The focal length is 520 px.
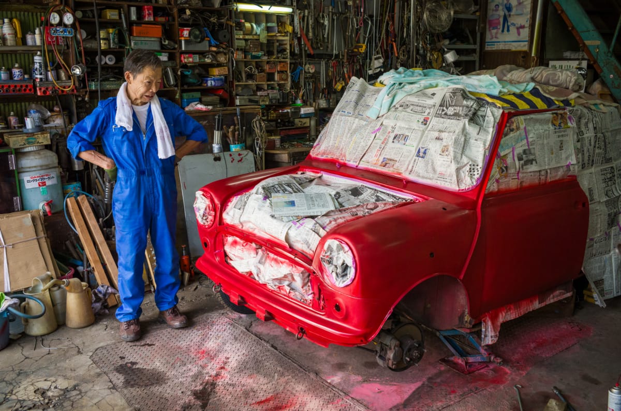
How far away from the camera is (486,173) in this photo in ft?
9.20

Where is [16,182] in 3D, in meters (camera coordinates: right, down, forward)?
(-2.41, -0.19, 4.28)

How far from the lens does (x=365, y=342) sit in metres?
2.38

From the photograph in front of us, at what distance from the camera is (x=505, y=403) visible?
106 inches

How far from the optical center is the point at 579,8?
18.7 ft

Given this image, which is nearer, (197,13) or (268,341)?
(268,341)

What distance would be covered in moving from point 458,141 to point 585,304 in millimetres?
1863

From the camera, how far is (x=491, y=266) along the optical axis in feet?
9.14

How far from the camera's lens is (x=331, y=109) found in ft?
23.8

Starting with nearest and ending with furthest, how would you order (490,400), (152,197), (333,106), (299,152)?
(490,400) → (152,197) → (299,152) → (333,106)

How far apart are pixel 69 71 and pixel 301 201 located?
3.35 metres

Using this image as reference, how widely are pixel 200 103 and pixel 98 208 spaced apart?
1880 mm

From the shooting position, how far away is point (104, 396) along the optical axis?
2742 millimetres

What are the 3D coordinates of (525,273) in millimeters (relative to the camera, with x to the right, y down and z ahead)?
(1221, 388, 2971)

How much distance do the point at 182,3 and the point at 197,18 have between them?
244 mm

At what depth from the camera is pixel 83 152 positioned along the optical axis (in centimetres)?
317

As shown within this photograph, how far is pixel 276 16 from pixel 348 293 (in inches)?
205

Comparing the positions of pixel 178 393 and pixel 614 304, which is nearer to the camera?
pixel 178 393

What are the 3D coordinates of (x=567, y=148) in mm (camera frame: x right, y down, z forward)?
(1587, -349, 3215)

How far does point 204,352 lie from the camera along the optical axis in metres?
3.21

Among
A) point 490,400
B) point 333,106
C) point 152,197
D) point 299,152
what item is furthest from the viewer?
point 333,106

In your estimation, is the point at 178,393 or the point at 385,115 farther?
the point at 385,115

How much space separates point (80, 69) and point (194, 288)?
7.95 ft
